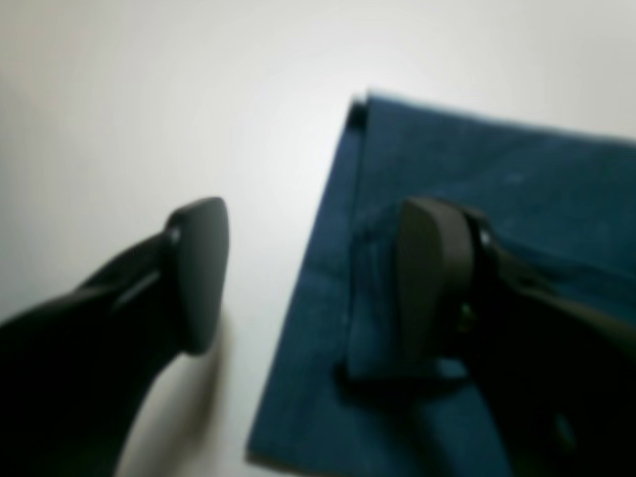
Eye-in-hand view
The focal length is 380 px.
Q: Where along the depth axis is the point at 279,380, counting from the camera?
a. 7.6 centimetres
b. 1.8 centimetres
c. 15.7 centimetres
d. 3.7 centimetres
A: c. 15.7 centimetres
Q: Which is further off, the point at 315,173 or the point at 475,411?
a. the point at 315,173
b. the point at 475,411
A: a. the point at 315,173
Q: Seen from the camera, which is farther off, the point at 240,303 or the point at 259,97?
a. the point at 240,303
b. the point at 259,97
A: b. the point at 259,97
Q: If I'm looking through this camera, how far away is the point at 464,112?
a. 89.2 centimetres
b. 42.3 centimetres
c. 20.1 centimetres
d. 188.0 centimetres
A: c. 20.1 centimetres
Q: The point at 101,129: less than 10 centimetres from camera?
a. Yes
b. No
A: b. No
